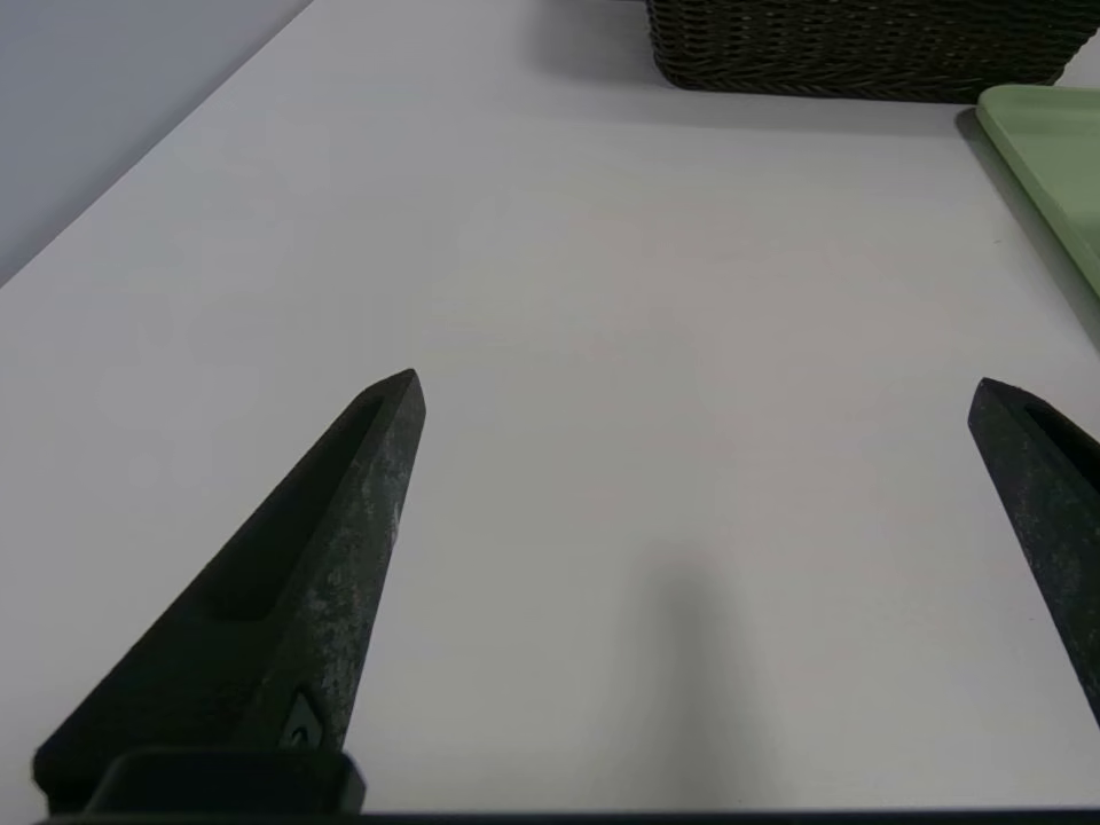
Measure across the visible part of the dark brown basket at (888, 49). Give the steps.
Physical span ≈ 23.5 cm
Opposite edges: (654, 51), (1076, 51)
Apparent span = 1076 − 654 = 422 px
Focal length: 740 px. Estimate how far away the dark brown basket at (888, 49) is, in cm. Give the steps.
Depth = focal length × physical span / apparent span = 740 × 23.5 / 422 = 41.2 cm
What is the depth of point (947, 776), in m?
0.164
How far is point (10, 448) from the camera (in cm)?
22.0
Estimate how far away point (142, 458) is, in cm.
22.0
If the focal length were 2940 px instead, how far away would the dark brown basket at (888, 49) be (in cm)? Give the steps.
Depth = focal length × physical span / apparent span = 2940 × 23.5 / 422 = 163.7 cm
